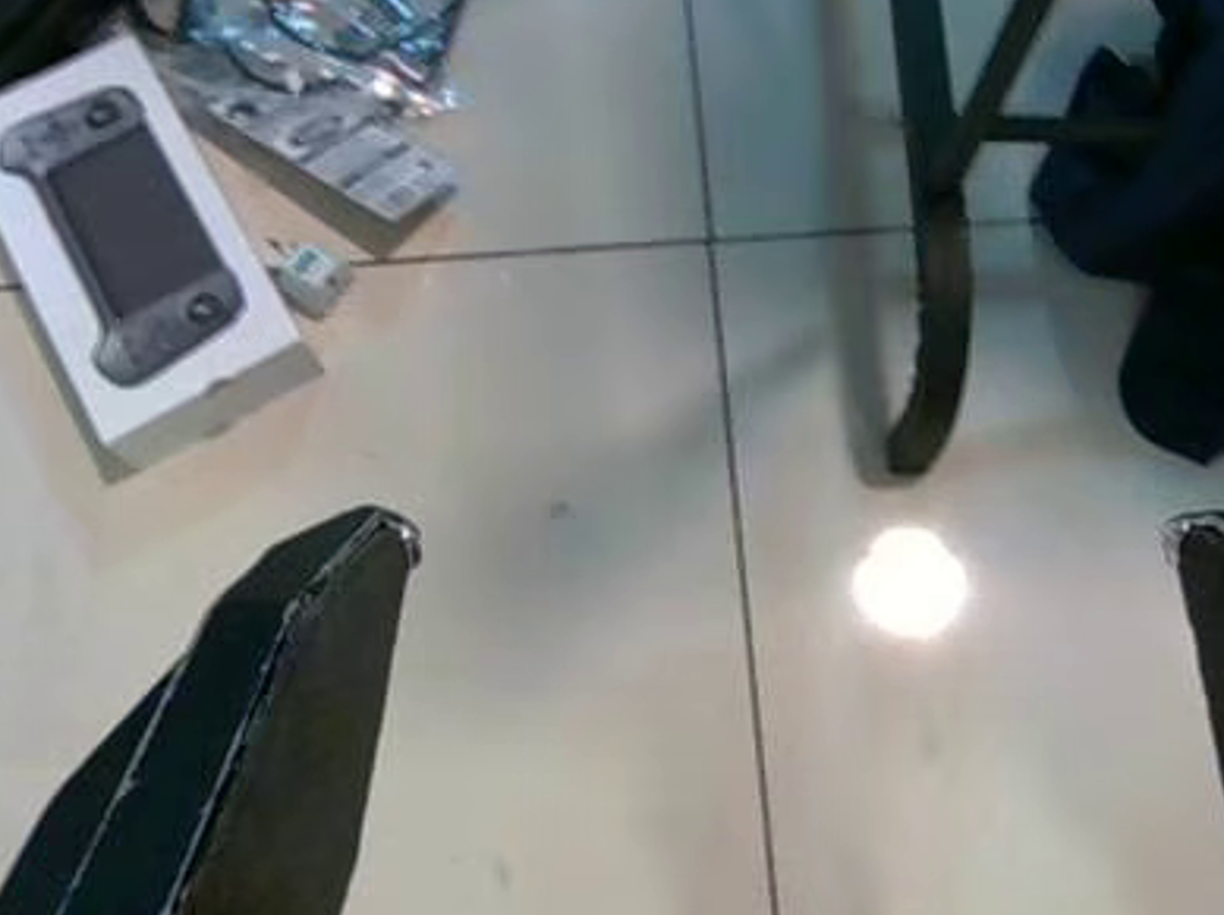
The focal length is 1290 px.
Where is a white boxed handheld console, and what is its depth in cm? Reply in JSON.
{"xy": [168, 328], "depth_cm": 72.8}
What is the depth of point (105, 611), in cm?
72.9
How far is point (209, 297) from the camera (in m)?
0.736
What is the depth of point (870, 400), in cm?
78.7
